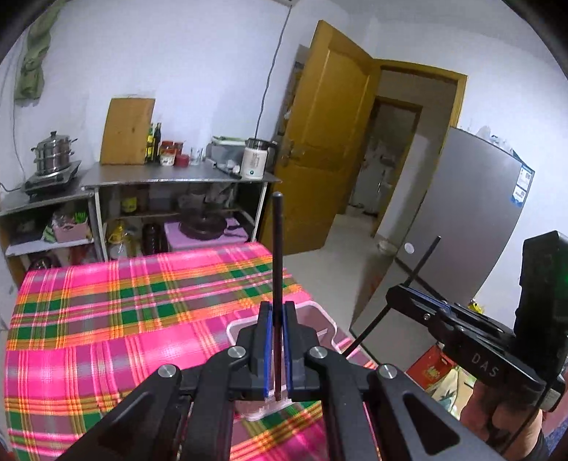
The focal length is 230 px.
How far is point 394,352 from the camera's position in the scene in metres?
1.127

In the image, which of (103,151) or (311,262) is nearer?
(103,151)

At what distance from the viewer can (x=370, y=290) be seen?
6.189 feet

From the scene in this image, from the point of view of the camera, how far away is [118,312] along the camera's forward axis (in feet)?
1.107

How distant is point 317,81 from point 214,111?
746 millimetres

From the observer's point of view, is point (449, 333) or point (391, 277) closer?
point (449, 333)

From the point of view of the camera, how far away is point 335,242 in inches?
101.67

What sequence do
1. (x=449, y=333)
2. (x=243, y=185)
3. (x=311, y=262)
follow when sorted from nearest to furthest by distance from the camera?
(x=449, y=333)
(x=243, y=185)
(x=311, y=262)

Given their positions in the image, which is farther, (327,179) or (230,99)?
(327,179)

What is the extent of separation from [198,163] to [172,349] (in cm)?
133.7

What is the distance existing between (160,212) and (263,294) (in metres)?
1.171

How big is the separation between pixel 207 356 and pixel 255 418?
5.51 inches

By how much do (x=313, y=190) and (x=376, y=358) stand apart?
4.522 feet

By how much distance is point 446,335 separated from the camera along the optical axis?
96 millimetres

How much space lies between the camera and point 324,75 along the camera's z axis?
1.298m

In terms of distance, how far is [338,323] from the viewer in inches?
56.41

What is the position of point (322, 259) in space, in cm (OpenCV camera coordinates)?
(37.6, 27.9, 214.5)

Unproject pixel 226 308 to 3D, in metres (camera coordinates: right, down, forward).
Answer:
(-0.122, 0.165, 0.450)

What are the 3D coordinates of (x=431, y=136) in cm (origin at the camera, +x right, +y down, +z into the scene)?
(183.1, -121.6, 217.9)

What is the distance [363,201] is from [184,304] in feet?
12.781

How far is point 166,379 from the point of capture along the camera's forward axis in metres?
0.055

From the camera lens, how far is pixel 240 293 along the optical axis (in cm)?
50.3

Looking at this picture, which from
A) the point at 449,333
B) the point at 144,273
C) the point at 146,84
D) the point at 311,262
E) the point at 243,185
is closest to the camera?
the point at 449,333
